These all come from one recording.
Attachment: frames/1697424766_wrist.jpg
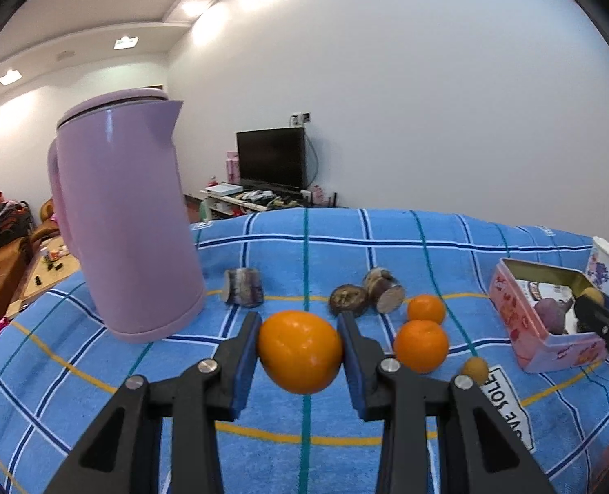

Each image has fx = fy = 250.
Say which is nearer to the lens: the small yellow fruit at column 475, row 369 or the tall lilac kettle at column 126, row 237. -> the small yellow fruit
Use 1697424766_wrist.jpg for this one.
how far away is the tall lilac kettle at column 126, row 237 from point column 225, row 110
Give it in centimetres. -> around 265.2 cm
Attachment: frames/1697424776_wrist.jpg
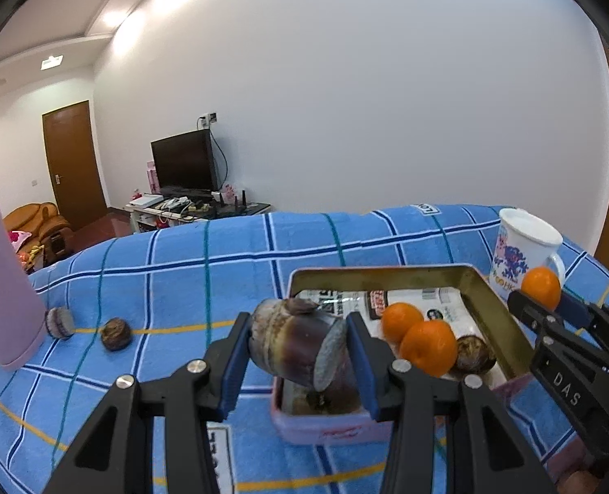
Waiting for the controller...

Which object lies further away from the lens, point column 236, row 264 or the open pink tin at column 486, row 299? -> point column 236, row 264
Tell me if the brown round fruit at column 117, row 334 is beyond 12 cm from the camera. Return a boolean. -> true
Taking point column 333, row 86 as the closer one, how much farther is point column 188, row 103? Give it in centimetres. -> around 49.0 cm
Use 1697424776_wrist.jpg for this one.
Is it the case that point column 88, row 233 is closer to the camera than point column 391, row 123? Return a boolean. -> false
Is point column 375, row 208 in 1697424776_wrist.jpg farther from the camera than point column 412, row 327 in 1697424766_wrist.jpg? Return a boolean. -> true
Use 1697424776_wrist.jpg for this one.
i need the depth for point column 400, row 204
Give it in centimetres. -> around 119.7 cm
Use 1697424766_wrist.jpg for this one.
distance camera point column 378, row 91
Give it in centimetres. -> around 124.2 cm
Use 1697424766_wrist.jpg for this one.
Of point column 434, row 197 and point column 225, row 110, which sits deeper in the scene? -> point column 225, row 110
